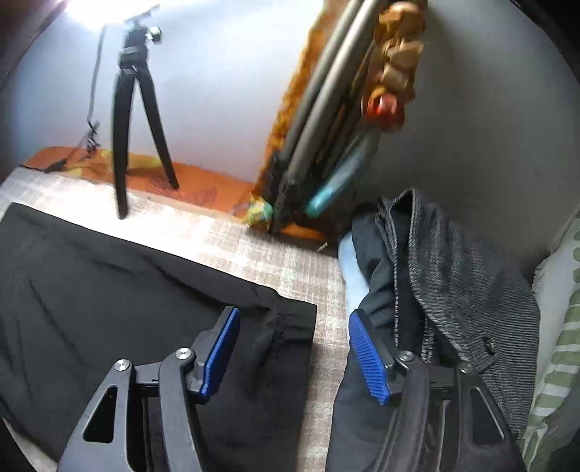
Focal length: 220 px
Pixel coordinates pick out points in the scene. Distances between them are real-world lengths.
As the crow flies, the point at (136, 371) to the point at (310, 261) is 18.4 cm.
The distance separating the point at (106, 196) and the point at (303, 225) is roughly 24.7 cm.
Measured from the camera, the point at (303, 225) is 24.9 cm away.
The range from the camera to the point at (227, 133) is 22.9 cm.
